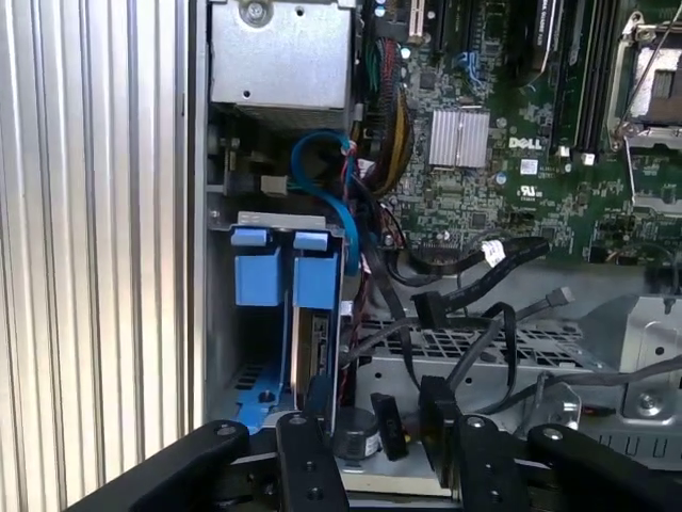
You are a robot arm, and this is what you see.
**Can you tell me whether the grey cage wall at column 217, row 319 or the black connector at column 437, row 411 is closer to the camera?**
The black connector sits closer.

**Can you tell me whether the spot at pixel column 119, row 144 or the spot at pixel column 575, row 136 is closer to the camera?**
The spot at pixel column 575, row 136 sits closer.

**Can you tell me whether the spot at pixel column 194, row 341 or the spot at pixel column 494, row 34 is closer to the camera?**
The spot at pixel column 194, row 341 sits closer.

**Can you tell me whether the spot at pixel column 71, row 198 or the spot at pixel column 302, row 486 is closer to the camera?**
The spot at pixel column 302, row 486 sits closer.

